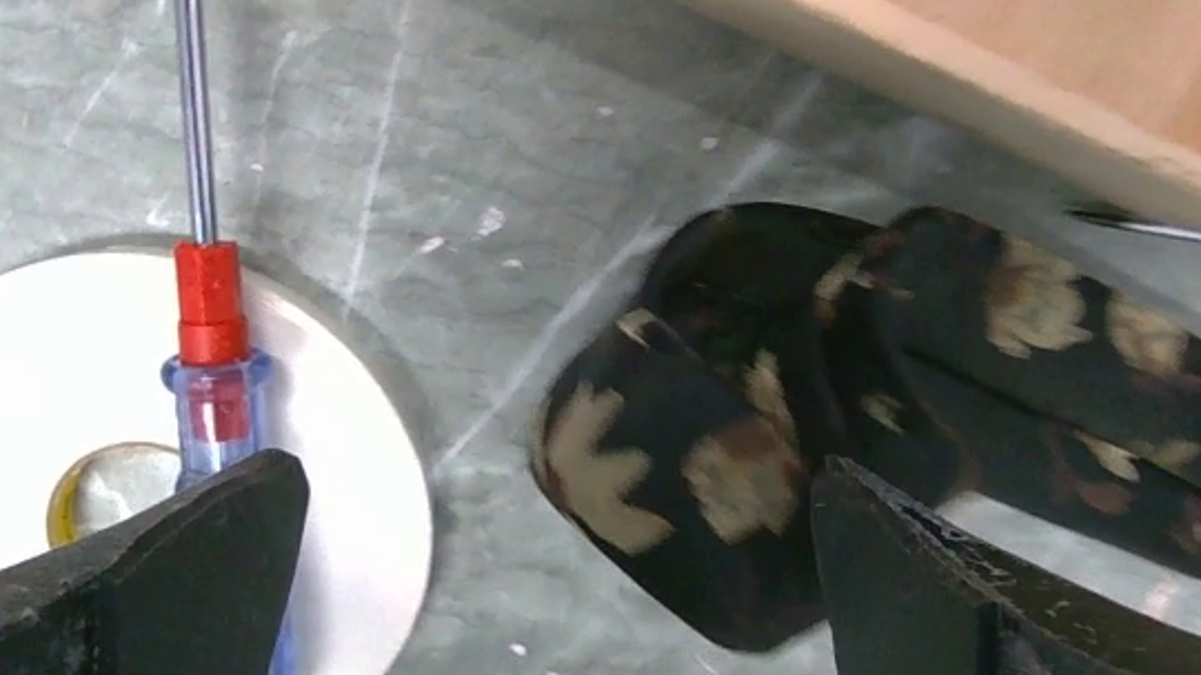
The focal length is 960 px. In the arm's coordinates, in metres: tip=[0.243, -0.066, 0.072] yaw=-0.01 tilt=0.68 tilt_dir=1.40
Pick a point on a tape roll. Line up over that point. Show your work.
Tape roll: at (16, 385)
Where the gripper would land: (529, 373)
Error right in the picture: about -0.105 m
Error up in the picture: about 0.001 m
Picture right, in the arm's axes = (cos(yaw), sin(yaw)) = (cos(-0.01), sin(-0.01)) = (1.000, -0.010)
Picture up, in the arm's axes = (-sin(yaw), cos(yaw)) = (0.010, 1.000)
Move = error right * picture right + error up * picture up = -0.105 * (1.000, -0.010) + 0.001 * (0.010, 1.000) = (-0.105, 0.002) m
Target = tip + move = (0.243, -0.066) + (-0.105, 0.002) = (0.138, -0.064) m
Length of the move = sqrt((-0.105)^2 + 0.002^2) = 0.105 m
Lined up before the move (within 0.02 m)? 0.105 >= 0.02, so no
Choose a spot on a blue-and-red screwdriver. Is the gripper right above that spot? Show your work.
Blue-and-red screwdriver: at (218, 374)
Where the gripper would land: (529, 373)
Error right in the picture: about -0.060 m
Error up in the picture: about 0.007 m
Picture right, in the arm's axes = (cos(yaw), sin(yaw)) = (cos(-0.01), sin(-0.01)) = (1.000, -0.010)
Picture up, in the arm's axes = (-sin(yaw), cos(yaw)) = (0.010, 1.000)
Move = error right * picture right + error up * picture up = -0.060 * (1.000, -0.010) + 0.007 * (0.010, 1.000) = (-0.060, 0.008) m
Target = tip + move = (0.243, -0.066) + (-0.060, 0.008) = (0.183, -0.058) m
Length of the move = sqrt((-0.060)^2 + 0.008^2) = 0.061 m
Lined up (within 0.02 m)? 0.061 >= 0.02, so no
